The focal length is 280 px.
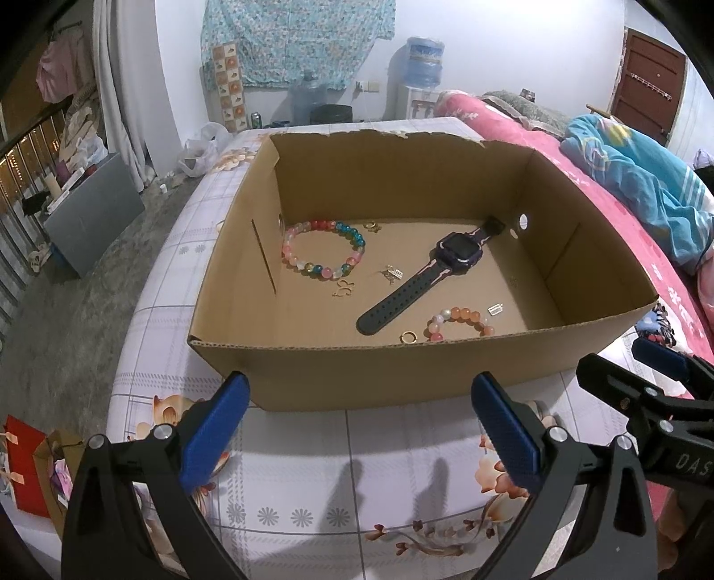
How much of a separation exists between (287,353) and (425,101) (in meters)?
2.034

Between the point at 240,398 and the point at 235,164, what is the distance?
0.465 metres

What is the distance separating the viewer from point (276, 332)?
0.224 metres

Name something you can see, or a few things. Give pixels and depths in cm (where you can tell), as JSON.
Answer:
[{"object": "dark watch", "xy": [429, 276], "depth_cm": 25.2}, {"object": "open cardboard box", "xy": [357, 370], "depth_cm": 11.6}, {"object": "gold ring", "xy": [408, 337]}, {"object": "multicoloured bracelet", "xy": [324, 249]}, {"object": "peach bracelet", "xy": [460, 318]}]

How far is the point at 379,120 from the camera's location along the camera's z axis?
5.879 feet

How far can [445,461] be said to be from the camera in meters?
0.164

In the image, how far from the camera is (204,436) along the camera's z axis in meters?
0.069

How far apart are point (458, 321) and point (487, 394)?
14.3 centimetres

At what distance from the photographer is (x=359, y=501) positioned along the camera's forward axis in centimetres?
14.9

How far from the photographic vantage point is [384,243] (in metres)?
0.285

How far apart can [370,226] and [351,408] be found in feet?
0.653

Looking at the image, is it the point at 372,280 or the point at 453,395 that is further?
the point at 372,280

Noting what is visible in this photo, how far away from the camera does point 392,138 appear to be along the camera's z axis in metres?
0.230

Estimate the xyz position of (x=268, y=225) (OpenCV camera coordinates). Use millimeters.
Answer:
(-77, -66, 224)

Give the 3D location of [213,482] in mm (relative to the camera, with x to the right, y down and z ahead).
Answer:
(-105, 132, 148)

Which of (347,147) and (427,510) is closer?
(427,510)

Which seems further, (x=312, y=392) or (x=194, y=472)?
(x=312, y=392)

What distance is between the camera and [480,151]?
242 mm
